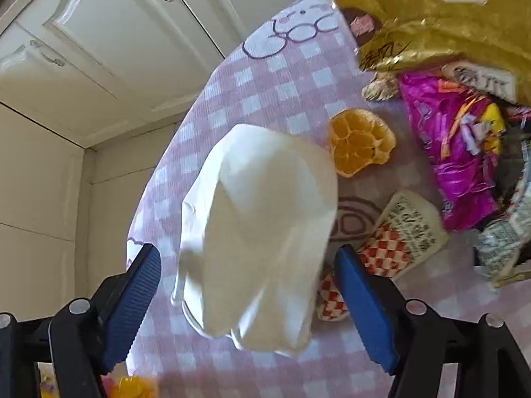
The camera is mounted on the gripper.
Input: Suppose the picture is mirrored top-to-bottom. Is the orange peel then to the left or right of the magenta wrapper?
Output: left
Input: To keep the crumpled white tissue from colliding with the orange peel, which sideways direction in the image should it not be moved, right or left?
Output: right
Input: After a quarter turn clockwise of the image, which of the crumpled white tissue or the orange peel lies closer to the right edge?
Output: the orange peel
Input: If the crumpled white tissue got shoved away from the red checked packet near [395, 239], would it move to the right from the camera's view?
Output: no
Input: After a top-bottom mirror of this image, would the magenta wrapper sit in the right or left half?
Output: right
